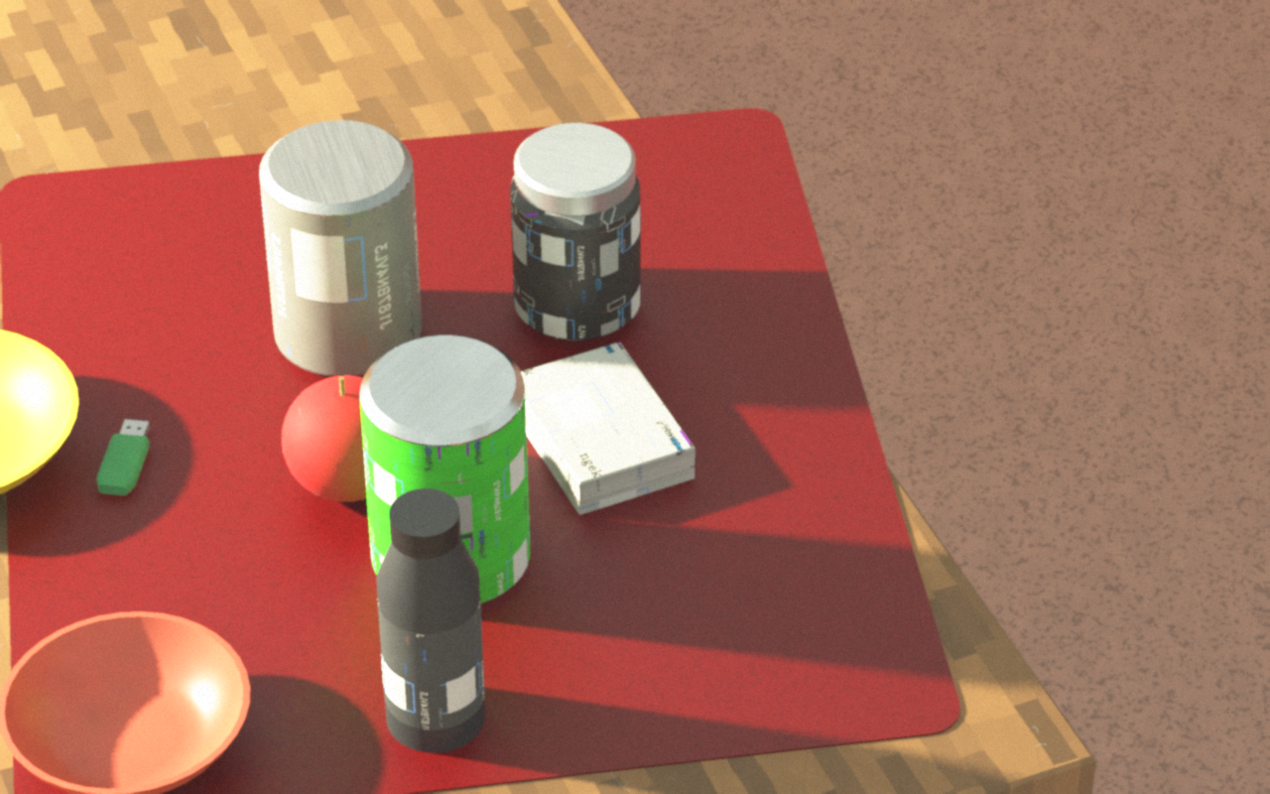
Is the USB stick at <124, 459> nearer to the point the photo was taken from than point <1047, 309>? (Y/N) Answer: Y
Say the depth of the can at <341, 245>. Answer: approx. 1.67 m
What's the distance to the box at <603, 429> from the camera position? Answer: approx. 1.67 m
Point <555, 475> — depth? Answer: approx. 1.67 m
